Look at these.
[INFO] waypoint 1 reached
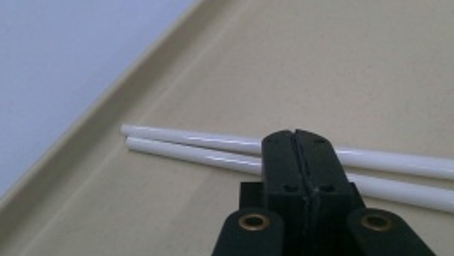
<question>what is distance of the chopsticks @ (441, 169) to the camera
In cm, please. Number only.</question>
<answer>10.2</answer>
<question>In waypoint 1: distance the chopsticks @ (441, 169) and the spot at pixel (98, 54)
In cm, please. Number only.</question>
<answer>12.8</answer>
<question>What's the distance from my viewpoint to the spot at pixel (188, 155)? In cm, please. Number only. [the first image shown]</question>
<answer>11.9</answer>
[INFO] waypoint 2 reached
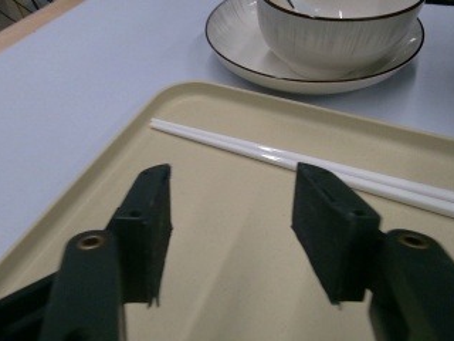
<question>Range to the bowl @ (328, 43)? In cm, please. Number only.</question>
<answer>20.1</answer>
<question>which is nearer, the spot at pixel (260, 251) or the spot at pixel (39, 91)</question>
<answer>spot at pixel (260, 251)</answer>
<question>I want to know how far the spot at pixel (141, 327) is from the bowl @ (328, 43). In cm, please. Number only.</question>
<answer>19.7</answer>
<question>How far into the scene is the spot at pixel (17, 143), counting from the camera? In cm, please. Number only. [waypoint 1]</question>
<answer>13.6</answer>
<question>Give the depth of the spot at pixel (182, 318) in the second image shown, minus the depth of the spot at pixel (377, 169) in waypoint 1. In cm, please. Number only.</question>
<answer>3.8</answer>
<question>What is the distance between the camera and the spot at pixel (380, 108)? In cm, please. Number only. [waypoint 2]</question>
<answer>23.8</answer>
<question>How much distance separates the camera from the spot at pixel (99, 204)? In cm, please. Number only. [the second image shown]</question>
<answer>18.7</answer>
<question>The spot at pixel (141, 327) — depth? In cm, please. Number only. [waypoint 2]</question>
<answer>14.3</answer>
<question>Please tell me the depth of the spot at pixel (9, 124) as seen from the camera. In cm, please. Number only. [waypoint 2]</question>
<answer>24.0</answer>
